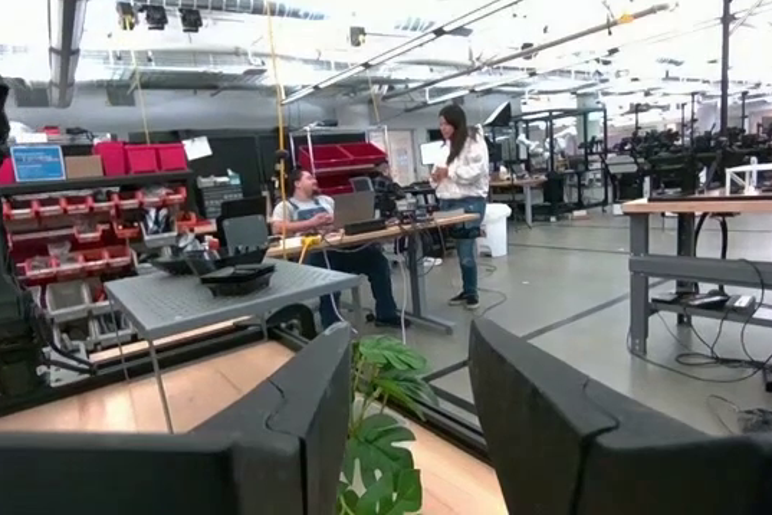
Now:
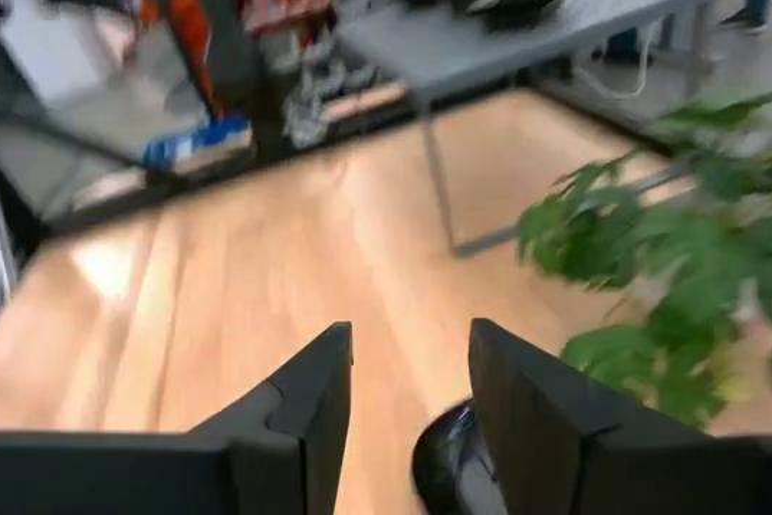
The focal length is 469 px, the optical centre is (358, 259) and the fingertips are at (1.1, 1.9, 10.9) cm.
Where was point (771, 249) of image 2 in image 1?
[369, 436]
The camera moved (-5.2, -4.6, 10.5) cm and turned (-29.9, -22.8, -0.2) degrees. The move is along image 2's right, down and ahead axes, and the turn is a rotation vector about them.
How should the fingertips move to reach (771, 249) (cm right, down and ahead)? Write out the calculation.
Same point in image 1: (369, 436)
Lens distortion: small
With the camera's turn undone = (369, 436) rotated by (29.9, 22.8, 0.2) degrees = (566, 184)
Shift in x = 566 - 771 = -205 px
Pixels from centre = 566 - 358 = 208 px
Depth = (focal length * move right - pixels from centre * move ahead) / shift = (469 * (-5.2) - 208 * 10.5) / (-205) = (-2438.8 - 2184) / (-205) = -4622.8 / (-205) = 22.6 cm
Right of the camera: about 20.2 cm
Down from the camera: about -0.5 cm
Offset = (right, down, depth) - fingertips = (20.2, -0.5, 22.6) - (1.1, 1.9, 10.9) = (19.1, -2.4, 11.7) cm
If I closed now, would that point be between the fingertips? no
